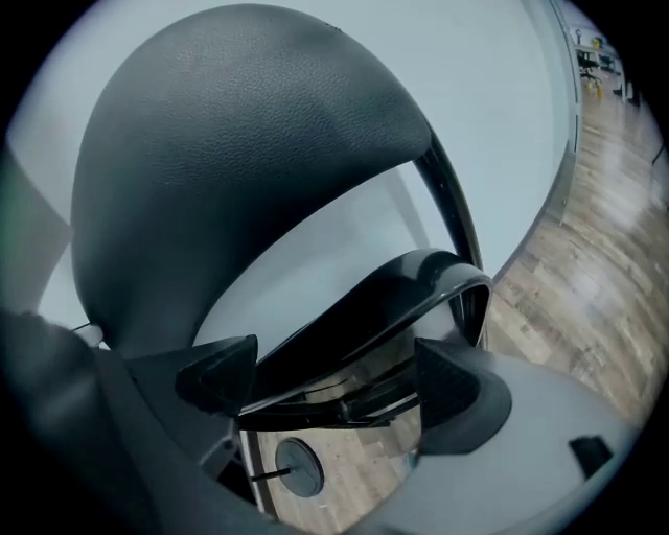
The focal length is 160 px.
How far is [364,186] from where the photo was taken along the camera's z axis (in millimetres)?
142

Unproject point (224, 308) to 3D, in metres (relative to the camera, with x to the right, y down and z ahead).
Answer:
(-0.132, 0.052, 0.164)

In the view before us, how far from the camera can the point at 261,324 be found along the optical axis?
0.188m

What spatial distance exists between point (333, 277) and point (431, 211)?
151 mm

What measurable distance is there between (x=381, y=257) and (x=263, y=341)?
0.199m

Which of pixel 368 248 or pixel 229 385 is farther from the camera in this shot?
pixel 368 248

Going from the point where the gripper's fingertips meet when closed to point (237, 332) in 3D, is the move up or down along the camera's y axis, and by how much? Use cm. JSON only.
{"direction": "down", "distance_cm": 3.7}

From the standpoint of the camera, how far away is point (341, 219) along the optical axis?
0.503 ft

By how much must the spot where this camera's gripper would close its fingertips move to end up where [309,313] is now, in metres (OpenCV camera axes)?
(-0.025, 0.011, 0.096)

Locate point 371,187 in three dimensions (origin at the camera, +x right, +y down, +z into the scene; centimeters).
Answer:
(3.7, -7.7, 14.4)

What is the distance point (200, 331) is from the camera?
0.171m

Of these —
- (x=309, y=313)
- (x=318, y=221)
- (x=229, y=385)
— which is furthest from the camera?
(x=309, y=313)

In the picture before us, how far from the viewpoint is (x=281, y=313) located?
0.188 metres

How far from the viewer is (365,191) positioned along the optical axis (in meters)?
0.145

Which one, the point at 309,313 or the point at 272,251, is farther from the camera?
the point at 309,313

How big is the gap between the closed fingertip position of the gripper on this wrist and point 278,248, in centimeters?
9.5

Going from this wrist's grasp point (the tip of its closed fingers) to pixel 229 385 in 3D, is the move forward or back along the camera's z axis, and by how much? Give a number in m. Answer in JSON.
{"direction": "back", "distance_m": 0.037}

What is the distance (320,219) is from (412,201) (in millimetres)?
109

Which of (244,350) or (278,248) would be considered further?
(278,248)

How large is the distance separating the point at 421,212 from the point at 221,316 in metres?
0.280

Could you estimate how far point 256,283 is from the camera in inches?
6.26

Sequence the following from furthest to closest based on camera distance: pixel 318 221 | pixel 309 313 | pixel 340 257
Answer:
pixel 309 313, pixel 340 257, pixel 318 221

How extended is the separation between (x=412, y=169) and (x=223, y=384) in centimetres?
23.7

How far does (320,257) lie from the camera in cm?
16.7

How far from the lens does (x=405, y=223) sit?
0.176 metres

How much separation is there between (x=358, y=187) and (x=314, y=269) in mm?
95

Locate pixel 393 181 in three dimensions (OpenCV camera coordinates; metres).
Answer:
(0.061, -0.087, 0.146)
